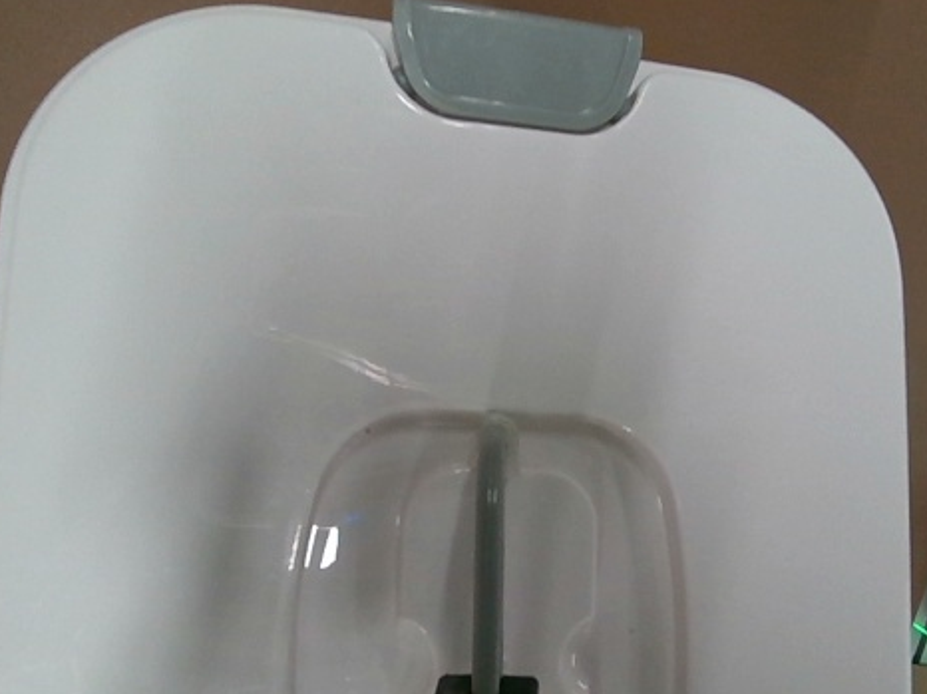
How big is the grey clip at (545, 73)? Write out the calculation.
Actual size ≈ 5.4 cm
Endpoints: (398, 50), (632, 87)
Apparent size = √((632 − 398)² + (87 − 50)²) = 237 px
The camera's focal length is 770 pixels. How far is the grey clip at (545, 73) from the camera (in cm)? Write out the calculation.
Distance from the camera = focal length × actual size / apparent size = 770 × 5.4 / 237 = 17.5 cm
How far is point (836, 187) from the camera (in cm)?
19.0
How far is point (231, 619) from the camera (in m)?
0.180
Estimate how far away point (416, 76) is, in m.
0.174
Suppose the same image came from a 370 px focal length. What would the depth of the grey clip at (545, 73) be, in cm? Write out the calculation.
Distance from the camera = focal length × actual size / apparent size = 370 × 5.4 / 237 = 8.4 cm
